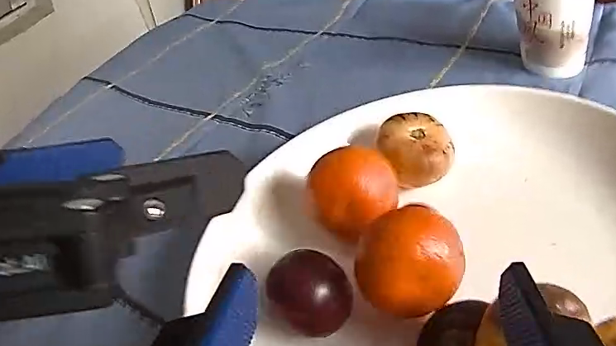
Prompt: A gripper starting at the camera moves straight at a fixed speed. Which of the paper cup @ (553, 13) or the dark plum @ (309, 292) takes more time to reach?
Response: the paper cup

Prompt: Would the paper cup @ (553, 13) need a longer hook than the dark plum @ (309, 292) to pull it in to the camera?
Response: yes

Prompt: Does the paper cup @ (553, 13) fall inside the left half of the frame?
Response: no

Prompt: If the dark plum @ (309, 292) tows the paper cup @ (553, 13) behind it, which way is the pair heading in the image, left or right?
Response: left

